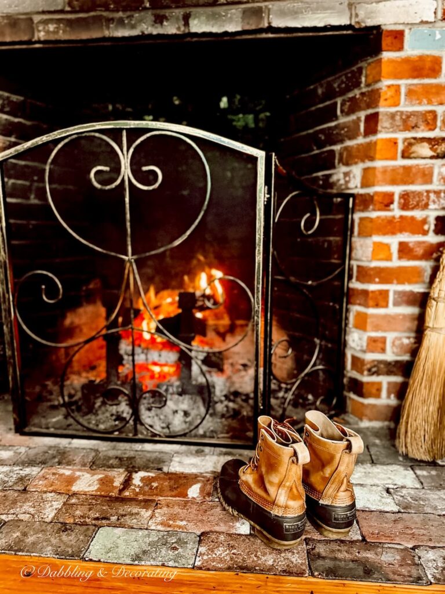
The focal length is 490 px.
The camera depth at the rubber boot sole at (257, 528) is 0.93 m.
Between the orange brick at (397, 175) and the red brick at (364, 564), the distance is 0.86 m.
Of the orange brick at (397, 175) and the red brick at (364, 564), the one farther from the camera is the orange brick.
The boot at (269, 485) sits 0.92 m from the camera.
The spot at (371, 493) and the boot at (269, 485) are 0.28 m apart.
The vector from the spot at (407, 339) to the rubber boot sole at (257, 528) has a length of 0.63 m.
The picture puts the spot at (407, 339) at a depth of 1.28 m.
The spot at (389, 215) appears at a camera distance of 1.23 m.
